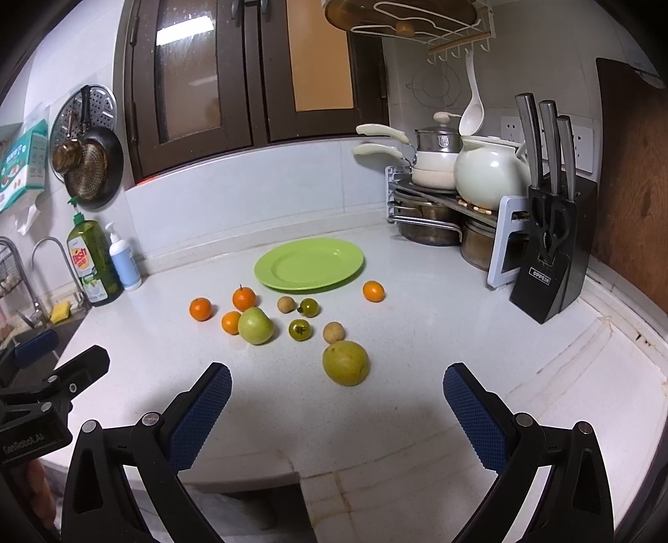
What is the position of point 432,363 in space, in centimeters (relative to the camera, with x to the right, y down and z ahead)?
(11.5, 9.3, 28.8)

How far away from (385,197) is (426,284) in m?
0.365

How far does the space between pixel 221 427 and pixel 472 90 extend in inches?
28.28

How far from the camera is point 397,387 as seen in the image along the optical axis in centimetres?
26.3

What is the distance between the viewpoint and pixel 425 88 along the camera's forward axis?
1.633ft

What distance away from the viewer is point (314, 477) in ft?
0.597

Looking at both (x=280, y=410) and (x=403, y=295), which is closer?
(x=280, y=410)

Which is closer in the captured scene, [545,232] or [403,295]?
[545,232]

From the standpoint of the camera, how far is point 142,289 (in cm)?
51.4

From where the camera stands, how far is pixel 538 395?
215mm

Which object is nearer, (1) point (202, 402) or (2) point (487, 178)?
(1) point (202, 402)

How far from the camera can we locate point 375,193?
685 mm

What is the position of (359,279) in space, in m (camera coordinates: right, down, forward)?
(0.040, -0.014, 0.471)

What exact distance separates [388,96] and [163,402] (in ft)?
2.838

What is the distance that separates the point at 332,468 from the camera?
7.48 inches

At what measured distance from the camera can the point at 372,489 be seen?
16.8cm

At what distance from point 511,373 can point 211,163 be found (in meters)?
0.714
